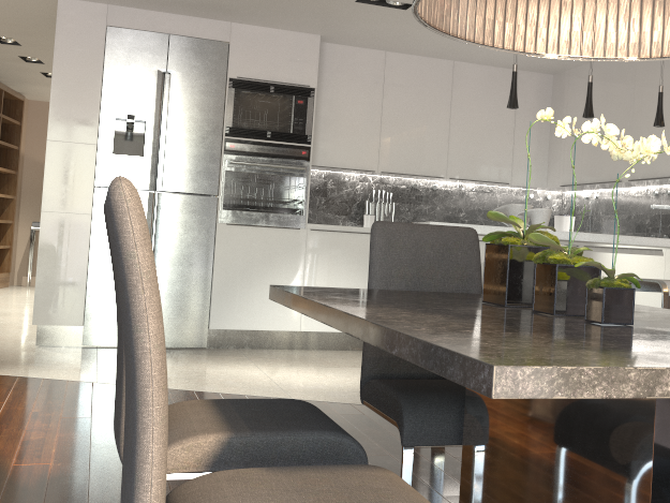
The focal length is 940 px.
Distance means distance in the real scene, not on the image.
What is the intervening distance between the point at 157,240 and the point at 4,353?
1.31 meters

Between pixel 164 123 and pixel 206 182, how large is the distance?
533 millimetres

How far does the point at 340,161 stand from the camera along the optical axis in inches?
310

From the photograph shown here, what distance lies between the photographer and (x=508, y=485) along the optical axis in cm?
215

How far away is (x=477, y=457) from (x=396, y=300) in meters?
0.45

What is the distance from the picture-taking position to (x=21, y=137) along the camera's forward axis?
13.3 m

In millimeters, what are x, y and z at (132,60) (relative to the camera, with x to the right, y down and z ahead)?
(-1472, -1413, 7238)

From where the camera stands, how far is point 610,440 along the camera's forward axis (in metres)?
1.71

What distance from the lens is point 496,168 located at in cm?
819

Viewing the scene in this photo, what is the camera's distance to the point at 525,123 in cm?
824

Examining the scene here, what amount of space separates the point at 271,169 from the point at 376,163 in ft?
3.13

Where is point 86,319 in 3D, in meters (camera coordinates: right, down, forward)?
(-1.77, 0.48, 7.24)

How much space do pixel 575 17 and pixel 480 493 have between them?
1.16 metres

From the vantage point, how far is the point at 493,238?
90.1 inches

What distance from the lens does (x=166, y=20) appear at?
7282mm

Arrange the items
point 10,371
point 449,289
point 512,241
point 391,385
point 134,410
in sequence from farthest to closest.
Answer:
point 10,371, point 449,289, point 391,385, point 512,241, point 134,410

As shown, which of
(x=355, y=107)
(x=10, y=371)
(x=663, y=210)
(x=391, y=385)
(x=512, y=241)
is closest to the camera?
(x=512, y=241)

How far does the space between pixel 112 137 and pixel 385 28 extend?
2.16 m

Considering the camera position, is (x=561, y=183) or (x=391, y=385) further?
(x=561, y=183)

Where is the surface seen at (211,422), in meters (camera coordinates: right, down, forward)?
(-0.26, 0.37, 2.12)

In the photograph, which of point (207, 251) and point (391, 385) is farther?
point (207, 251)

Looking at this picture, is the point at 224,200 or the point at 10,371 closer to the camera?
the point at 10,371

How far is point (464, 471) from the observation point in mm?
2414
